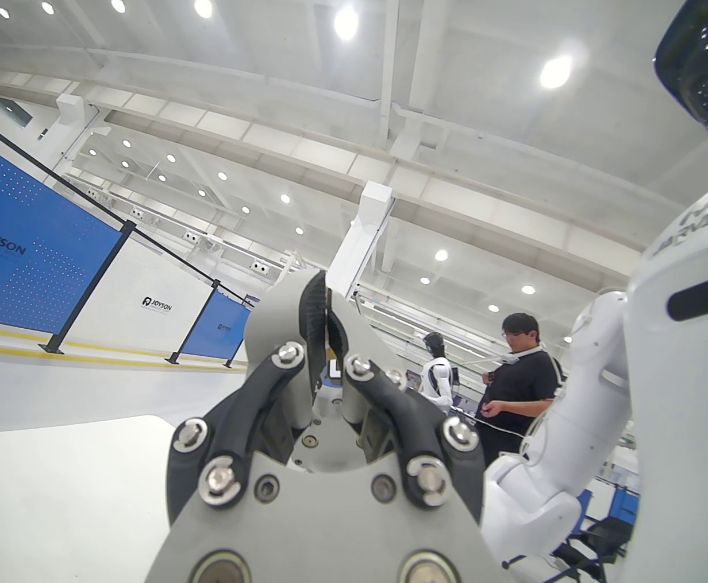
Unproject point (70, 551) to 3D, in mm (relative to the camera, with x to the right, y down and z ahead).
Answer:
(-308, 287, 233)

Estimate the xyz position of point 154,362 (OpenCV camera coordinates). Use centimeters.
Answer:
(-215.2, 77.4, 276.6)

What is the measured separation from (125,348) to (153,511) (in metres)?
2.87

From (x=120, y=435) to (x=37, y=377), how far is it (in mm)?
1690

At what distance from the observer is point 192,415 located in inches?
84.15

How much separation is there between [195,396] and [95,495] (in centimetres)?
262.1

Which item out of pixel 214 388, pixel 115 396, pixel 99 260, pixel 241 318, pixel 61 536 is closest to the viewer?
pixel 61 536

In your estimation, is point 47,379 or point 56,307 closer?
point 47,379

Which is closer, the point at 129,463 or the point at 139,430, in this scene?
the point at 129,463

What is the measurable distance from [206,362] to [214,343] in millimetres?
377

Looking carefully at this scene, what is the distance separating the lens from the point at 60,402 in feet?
4.30

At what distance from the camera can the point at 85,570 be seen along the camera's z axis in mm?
225

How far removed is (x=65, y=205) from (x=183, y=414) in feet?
5.62

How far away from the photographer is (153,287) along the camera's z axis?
2512 millimetres

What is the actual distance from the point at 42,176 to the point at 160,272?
48.10 inches

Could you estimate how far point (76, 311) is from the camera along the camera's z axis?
1877mm

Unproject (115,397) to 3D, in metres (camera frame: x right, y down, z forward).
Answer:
(-1.651, 0.737, 1.717)

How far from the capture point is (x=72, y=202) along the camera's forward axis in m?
1.60

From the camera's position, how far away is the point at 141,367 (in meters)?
2.46

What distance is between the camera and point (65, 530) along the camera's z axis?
0.827 ft

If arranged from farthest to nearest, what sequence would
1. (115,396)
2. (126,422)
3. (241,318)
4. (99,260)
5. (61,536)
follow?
(241,318) > (99,260) > (115,396) > (126,422) > (61,536)

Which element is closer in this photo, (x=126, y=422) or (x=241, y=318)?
(x=126, y=422)

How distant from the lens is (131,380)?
2.09 m
